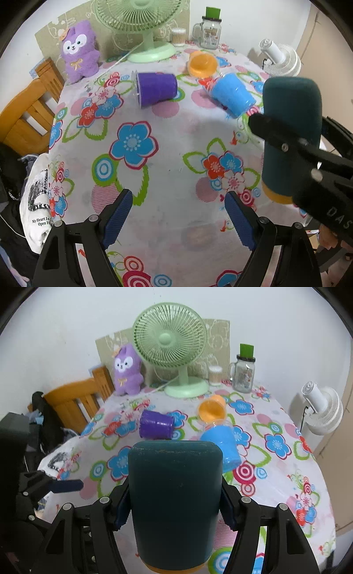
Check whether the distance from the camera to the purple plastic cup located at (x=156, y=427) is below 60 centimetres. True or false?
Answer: True
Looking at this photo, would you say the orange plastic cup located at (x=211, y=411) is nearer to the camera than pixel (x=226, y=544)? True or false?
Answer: False
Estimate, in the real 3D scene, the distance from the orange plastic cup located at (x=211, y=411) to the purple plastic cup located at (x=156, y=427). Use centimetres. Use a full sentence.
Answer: Taking depth into account, the orange plastic cup located at (x=211, y=411) and the purple plastic cup located at (x=156, y=427) are 14.3 centimetres apart.
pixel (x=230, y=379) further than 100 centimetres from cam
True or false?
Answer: False
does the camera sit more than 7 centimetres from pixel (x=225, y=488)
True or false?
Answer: True
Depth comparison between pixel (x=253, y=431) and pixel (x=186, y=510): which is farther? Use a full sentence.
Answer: Out of pixel (x=253, y=431) and pixel (x=186, y=510), the one further from the camera is pixel (x=253, y=431).
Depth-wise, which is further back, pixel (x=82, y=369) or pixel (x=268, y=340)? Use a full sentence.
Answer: Between pixel (x=82, y=369) and pixel (x=268, y=340), the object deeper in the scene is pixel (x=82, y=369).
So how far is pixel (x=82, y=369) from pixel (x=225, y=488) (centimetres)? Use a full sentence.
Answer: Measured in 3D, the distance from pixel (x=82, y=369) to pixel (x=225, y=488) is 81.2 centimetres.
